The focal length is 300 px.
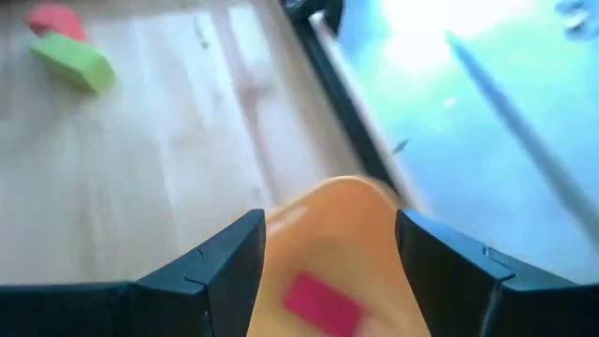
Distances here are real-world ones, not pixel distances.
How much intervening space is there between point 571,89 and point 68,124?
1.69 metres

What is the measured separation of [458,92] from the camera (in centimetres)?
118.0

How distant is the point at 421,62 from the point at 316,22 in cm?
98.4

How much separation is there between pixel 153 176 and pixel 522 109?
137.6 centimetres

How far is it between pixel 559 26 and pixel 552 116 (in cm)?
57.1

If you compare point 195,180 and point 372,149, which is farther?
point 372,149

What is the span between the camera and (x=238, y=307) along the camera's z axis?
0.08 meters

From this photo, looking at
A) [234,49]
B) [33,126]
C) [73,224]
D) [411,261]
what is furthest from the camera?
[234,49]

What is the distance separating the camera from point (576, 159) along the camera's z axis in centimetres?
113.2

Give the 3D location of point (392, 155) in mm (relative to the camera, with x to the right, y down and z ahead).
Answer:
(88, -13, 312)

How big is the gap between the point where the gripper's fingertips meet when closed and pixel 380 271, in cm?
15.4

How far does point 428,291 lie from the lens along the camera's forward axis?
83 mm

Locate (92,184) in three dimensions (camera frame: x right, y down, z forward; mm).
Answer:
(-183, 14, 260)

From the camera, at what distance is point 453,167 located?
1026mm

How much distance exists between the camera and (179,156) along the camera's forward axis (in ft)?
0.93

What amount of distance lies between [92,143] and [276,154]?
0.17m

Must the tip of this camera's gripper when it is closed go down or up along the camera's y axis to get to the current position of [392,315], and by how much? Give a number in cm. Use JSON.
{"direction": "down", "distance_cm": 9.8}

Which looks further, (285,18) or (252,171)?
(285,18)

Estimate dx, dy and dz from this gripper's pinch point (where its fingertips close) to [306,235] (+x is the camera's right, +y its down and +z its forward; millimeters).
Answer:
(-10, 34, 131)

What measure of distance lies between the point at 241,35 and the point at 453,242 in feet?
1.17

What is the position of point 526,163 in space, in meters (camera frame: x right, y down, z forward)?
(0.791, -0.020, 1.089)

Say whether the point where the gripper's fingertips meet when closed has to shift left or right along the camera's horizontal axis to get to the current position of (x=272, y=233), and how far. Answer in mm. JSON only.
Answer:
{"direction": "left", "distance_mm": 34}

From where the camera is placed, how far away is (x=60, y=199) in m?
0.25

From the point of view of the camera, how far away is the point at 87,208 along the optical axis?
0.823ft

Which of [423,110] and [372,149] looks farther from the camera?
[423,110]

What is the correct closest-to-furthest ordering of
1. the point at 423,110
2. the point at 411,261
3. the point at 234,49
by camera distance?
the point at 411,261 < the point at 234,49 < the point at 423,110

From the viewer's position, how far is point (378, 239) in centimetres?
23.2
